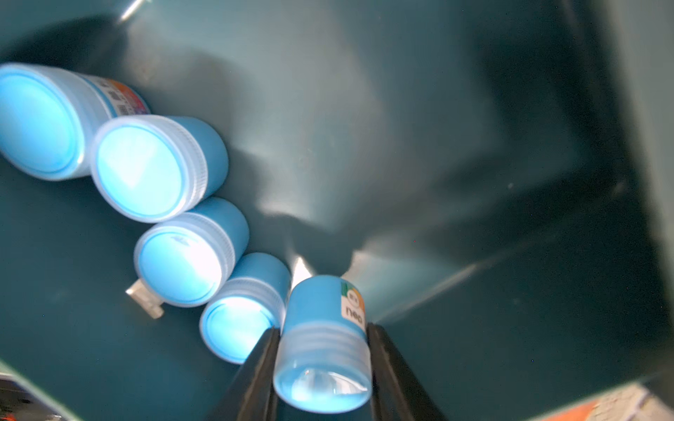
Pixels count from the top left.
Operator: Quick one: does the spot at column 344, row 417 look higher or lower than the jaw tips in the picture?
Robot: Lower.
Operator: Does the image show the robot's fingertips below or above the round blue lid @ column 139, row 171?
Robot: Below.
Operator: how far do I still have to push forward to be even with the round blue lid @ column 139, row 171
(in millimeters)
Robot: About 25 millimeters.
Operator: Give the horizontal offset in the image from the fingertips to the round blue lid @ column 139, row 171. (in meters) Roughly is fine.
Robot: Left 0.07 meters.
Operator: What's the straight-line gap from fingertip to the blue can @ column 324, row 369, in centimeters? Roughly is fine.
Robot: About 2 centimeters.
